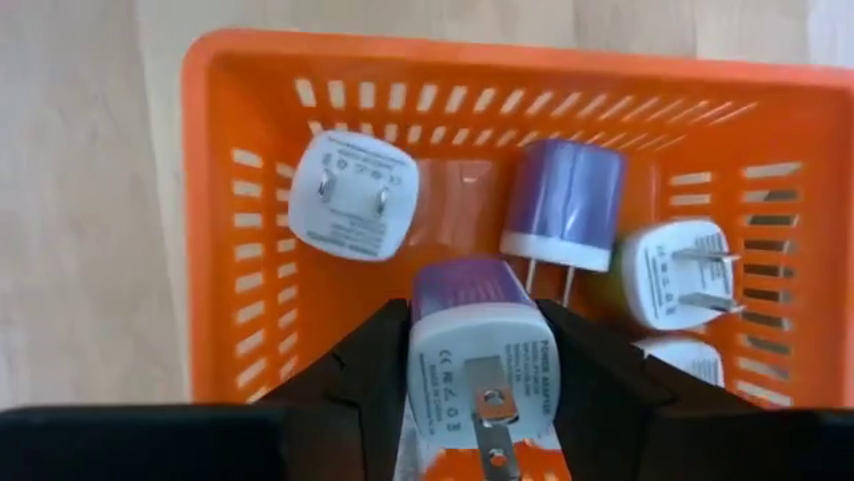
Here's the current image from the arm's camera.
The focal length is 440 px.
Q1. The small plug-in charger at pixel (354, 189) less wide than 60 mm? Write 1 for yes and 0 for no.
A1. 1

Q2. Estimate the camera's range to the small plug-in charger at pixel (354, 189).
A2. around 111 mm

Q3. How much is the distance from the orange tray at pixel (730, 132) to the small plug-in charger at pixel (354, 189)?
A3. around 114 mm

